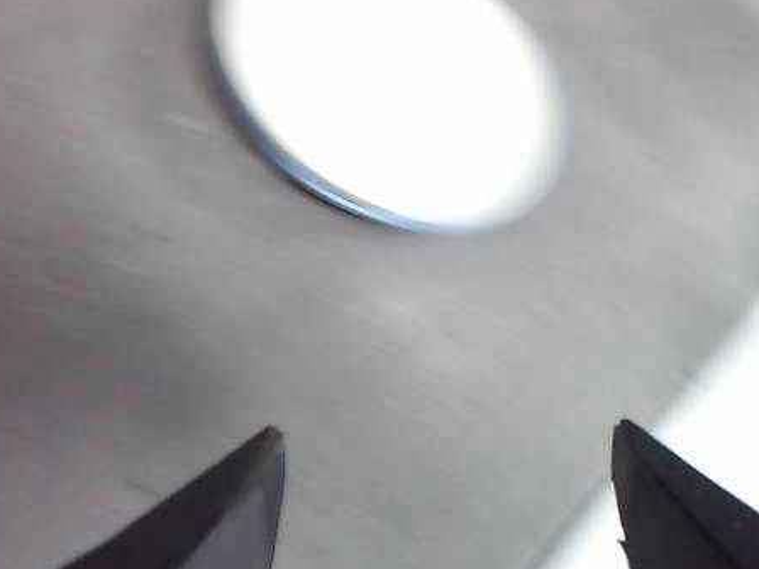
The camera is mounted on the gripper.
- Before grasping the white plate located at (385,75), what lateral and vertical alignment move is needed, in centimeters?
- Pointing the fingers straight at the white plate calls for a shift of 4.2 centimetres to the left and 1.2 centimetres up.
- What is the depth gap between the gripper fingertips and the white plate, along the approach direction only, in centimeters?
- Along the tool axis, the white plate sits beyond the tool tip by 38.3 centimetres.
